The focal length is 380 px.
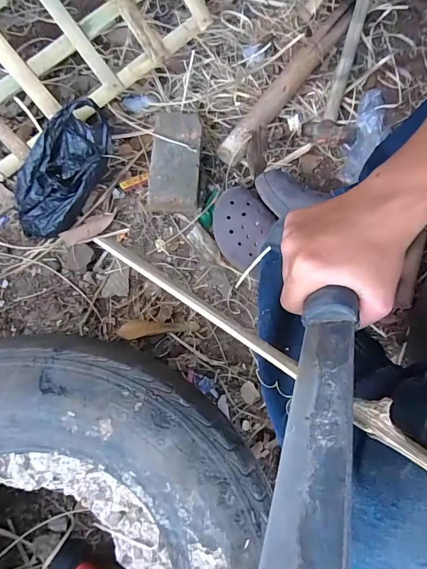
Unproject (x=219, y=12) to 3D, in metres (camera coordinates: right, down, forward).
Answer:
(0.013, -0.557, 0.773)

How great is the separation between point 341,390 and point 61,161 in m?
0.573

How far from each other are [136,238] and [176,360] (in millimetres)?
226

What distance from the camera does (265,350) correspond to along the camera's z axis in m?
0.258

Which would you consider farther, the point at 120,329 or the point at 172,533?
the point at 120,329

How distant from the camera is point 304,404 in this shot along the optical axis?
227mm

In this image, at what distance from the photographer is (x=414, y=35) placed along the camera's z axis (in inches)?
31.31

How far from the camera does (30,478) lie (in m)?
0.440

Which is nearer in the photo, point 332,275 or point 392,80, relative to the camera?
point 332,275

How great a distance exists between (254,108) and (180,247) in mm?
296

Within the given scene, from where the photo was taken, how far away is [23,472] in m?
0.441

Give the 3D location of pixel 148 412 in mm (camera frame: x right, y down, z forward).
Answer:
(-68, 134, 407)

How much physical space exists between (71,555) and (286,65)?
0.909 meters

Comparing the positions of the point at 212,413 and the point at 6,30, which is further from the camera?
the point at 6,30

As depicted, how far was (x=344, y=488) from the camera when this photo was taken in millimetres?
188

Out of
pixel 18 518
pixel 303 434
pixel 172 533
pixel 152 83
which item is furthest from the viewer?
pixel 152 83

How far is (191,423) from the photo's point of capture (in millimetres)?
412

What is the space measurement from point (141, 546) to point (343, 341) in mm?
349

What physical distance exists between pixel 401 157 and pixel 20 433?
45.3 cm

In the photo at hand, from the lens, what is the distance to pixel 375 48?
2.557 ft

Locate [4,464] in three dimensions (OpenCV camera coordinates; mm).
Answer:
(-240, 207, 452)

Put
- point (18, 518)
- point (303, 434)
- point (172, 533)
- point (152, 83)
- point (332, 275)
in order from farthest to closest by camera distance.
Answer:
point (152, 83), point (18, 518), point (172, 533), point (332, 275), point (303, 434)

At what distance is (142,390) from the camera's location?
0.419 meters
